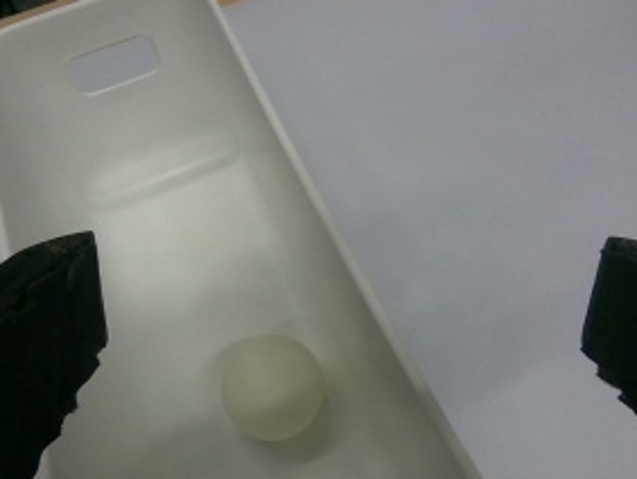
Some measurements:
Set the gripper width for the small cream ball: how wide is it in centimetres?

The real width of the small cream ball is roughly 4.3cm.

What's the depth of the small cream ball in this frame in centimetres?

From the viewpoint of this photo, the small cream ball is 20.8cm away.

